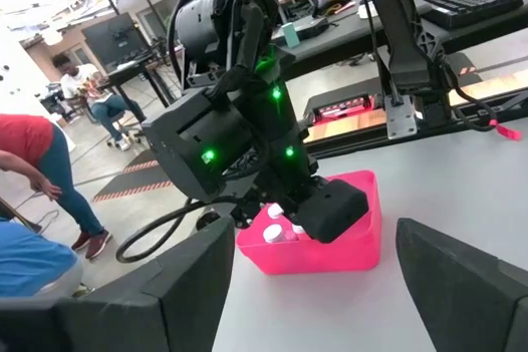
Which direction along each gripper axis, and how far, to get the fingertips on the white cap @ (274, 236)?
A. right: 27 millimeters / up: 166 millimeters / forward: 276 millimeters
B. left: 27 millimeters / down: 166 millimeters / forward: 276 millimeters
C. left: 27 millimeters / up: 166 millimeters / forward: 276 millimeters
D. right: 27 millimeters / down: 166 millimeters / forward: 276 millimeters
B
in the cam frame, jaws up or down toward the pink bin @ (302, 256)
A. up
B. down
B
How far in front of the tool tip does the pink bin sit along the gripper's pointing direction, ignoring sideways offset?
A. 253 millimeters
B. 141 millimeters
A
